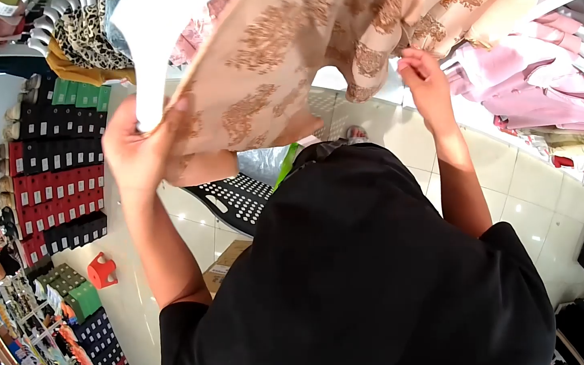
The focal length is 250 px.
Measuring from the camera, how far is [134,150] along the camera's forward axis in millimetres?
201

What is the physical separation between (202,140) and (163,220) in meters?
0.11

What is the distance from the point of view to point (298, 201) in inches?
11.70

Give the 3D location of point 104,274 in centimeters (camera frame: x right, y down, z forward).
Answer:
(-181.2, 83.5, 175.3)

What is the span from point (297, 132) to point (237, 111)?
0.31 metres

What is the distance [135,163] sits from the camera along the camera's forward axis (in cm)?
20.4

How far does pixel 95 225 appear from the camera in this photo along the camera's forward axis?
1593 mm

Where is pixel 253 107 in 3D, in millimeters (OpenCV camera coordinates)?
(-62, -120, 382)

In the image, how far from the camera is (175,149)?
261 mm

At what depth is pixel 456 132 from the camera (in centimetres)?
30.0

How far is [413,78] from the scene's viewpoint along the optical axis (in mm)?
313

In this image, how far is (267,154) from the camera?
50.65 inches

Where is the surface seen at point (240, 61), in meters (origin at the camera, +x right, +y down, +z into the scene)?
(-0.054, -0.125, 0.230)

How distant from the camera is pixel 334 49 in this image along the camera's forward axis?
481 millimetres
